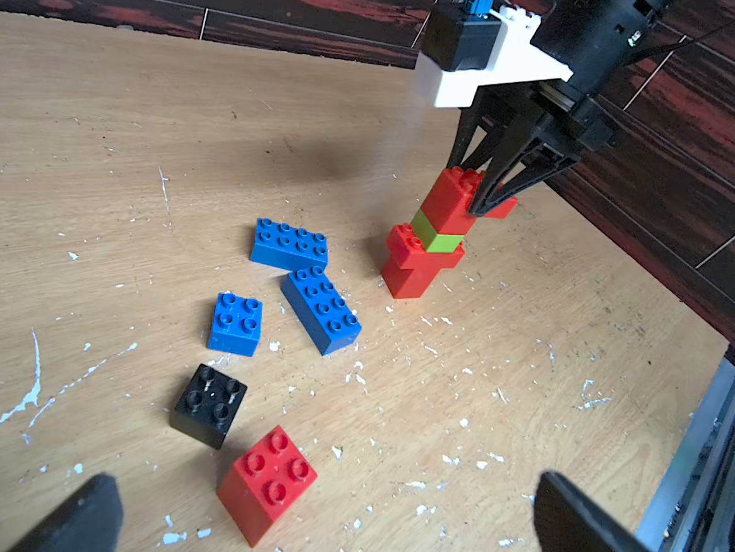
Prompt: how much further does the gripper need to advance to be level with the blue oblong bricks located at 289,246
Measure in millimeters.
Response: Roughly 253 mm.

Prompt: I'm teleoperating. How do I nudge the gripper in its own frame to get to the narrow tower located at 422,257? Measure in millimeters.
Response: The gripper should go 89 mm right, 76 mm down and 251 mm forward.

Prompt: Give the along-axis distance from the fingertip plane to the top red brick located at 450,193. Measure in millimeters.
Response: 245 mm in the pointing direction.

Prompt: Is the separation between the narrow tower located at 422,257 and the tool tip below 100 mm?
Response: No.

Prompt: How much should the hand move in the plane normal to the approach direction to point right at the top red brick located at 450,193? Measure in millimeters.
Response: Shift 103 mm right and 22 mm down.

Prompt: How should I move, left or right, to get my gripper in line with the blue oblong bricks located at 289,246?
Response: Left, as far as I can tell.

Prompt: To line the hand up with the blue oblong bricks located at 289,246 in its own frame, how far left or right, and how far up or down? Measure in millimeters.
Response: It's 21 mm left and 68 mm down.

